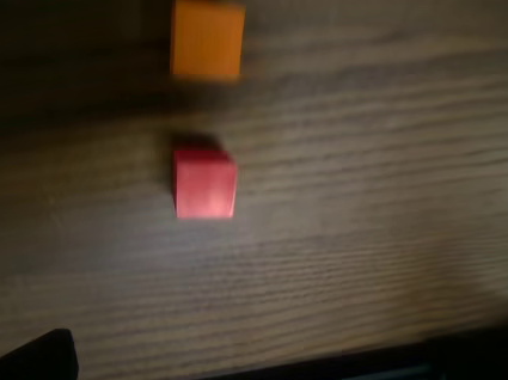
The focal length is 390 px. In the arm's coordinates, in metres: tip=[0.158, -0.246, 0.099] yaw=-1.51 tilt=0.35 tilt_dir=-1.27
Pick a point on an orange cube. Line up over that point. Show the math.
Orange cube: at (207, 37)
Where the gripper would land: (196, 204)
Gap right in the picture ≈ 0.006 m
Gap up in the picture ≈ 0.077 m
Picture right, in the arm's axes = (cos(yaw), sin(yaw)) = (cos(-1.51), sin(-1.51)) = (0.061, -0.998)
Picture up, in the arm's axes = (-sin(yaw), cos(yaw)) = (0.998, 0.061)
Move = gap right × picture right + gap up × picture up = 0.006 × (0.061, -0.998) + 0.077 × (0.998, 0.061) = (0.077, -0.001) m
Target = tip + move = (0.158, -0.246) + (0.077, -0.001) = (0.235, -0.247) m
Distance to move = √(0.077² + (-0.001)²) = 0.077 m
Already lined up (within 0.02 m)? 0.077 ≥ 0.02, so no
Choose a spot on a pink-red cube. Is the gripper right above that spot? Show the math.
Pink-red cube: at (203, 182)
Where the gripper would land: (196, 204)
Gap right in the picture ≈ 0.001 m
Gap up in the picture ≈ 0.020 m
Picture right, in the arm's axes = (cos(yaw), sin(yaw)) = (cos(-1.51), sin(-1.51)) = (0.061, -0.998)
Picture up, in the arm's axes = (-sin(yaw), cos(yaw)) = (0.998, 0.061)
Move = gap right × picture right + gap up × picture up = 0.001 × (0.061, -0.998) + 0.020 × (0.998, 0.061) = (0.020, 0.000) m
Target = tip + move = (0.158, -0.246) + (0.020, 0.000) = (0.178, -0.246) m
Distance to move = √(0.020² + 0.000²) = 0.02000 m
Lined up (within 0.02 m)? 0.02000 ≥ 0.02, so no
